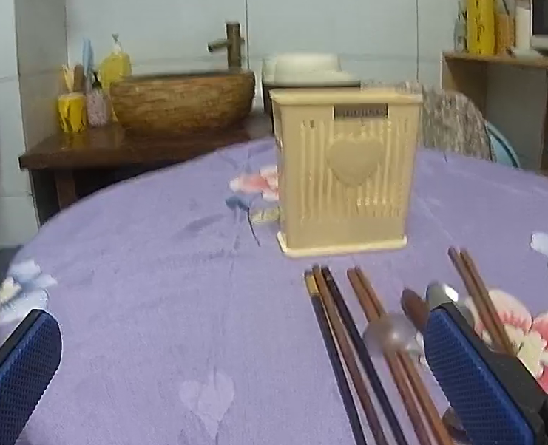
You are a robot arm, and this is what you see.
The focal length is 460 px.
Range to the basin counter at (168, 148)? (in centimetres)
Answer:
roughly 97.9 centimetres
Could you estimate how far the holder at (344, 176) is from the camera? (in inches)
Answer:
roughly 16.6 inches
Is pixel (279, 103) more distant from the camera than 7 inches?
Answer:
yes
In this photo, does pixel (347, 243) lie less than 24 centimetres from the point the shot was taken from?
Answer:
no
